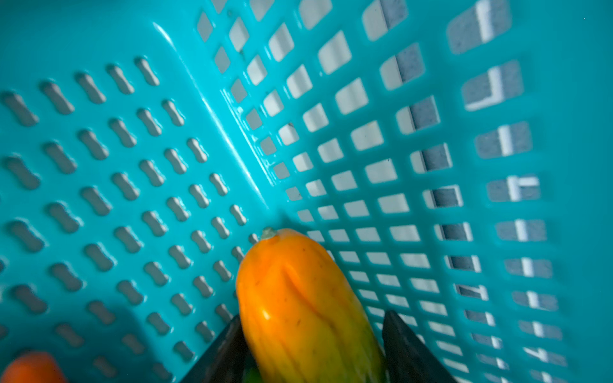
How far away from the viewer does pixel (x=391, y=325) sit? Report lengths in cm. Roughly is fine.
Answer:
8
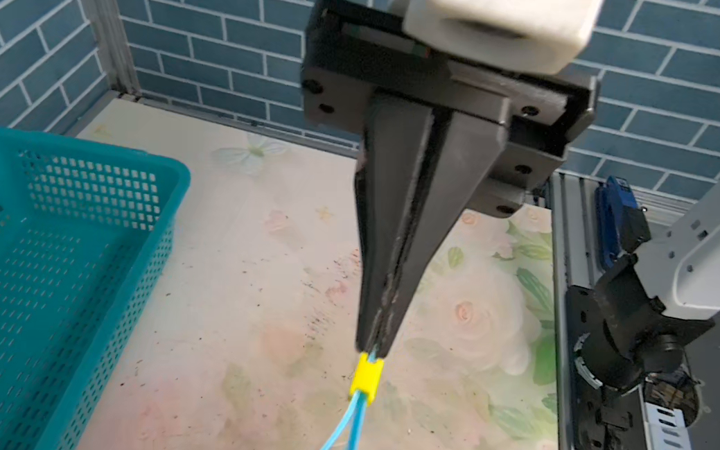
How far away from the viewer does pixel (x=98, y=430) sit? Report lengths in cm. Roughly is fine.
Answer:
43
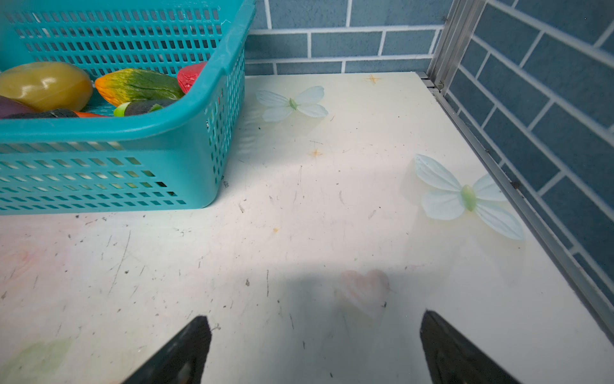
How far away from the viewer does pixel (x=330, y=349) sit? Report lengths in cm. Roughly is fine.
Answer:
14
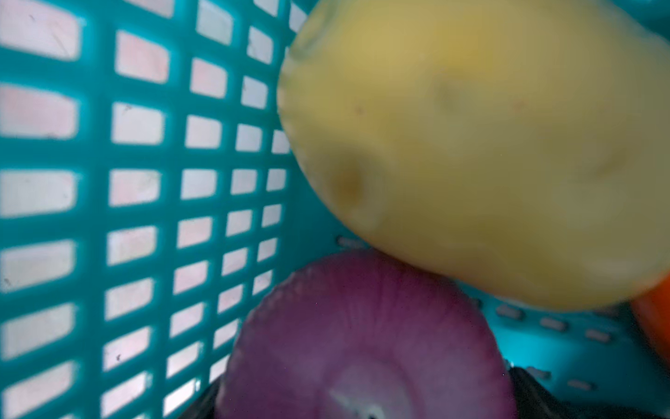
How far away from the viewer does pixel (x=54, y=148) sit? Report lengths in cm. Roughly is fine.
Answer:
5
